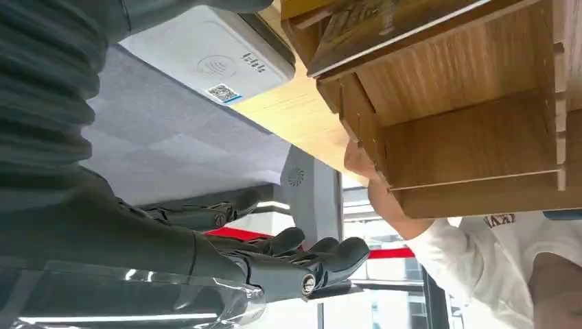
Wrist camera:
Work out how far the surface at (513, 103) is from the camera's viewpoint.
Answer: 19.2 centimetres from the camera.
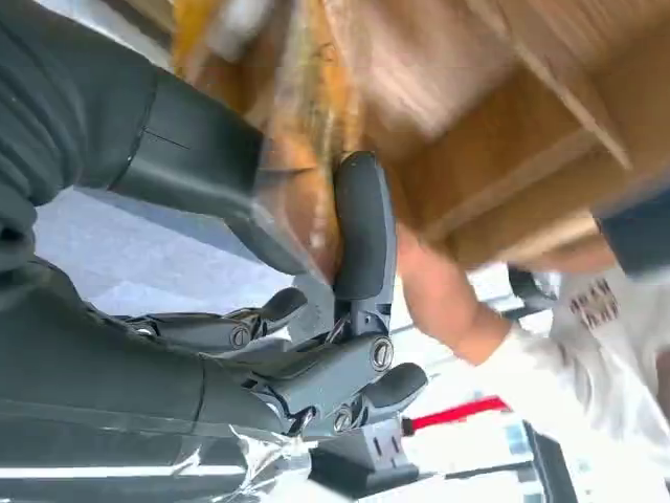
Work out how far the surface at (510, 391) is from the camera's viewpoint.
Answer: 71.3 centimetres from the camera.
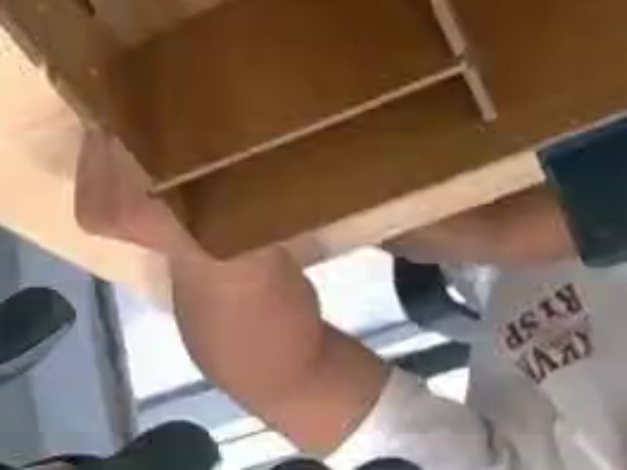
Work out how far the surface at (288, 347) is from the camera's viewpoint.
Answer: 75.0 centimetres from the camera.
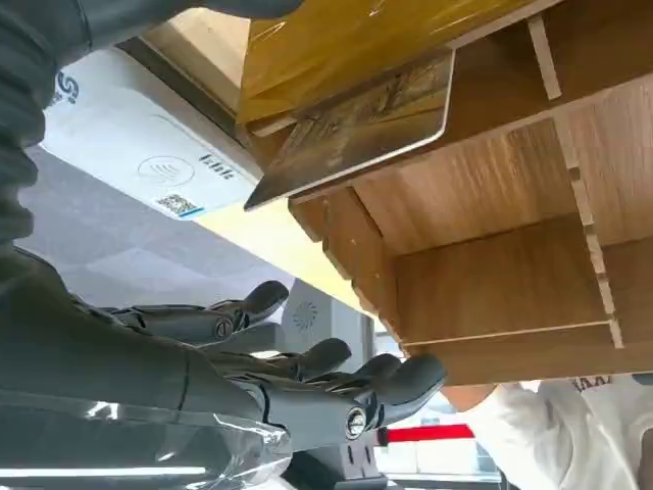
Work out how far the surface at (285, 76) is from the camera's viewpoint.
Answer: 16.1 centimetres from the camera.
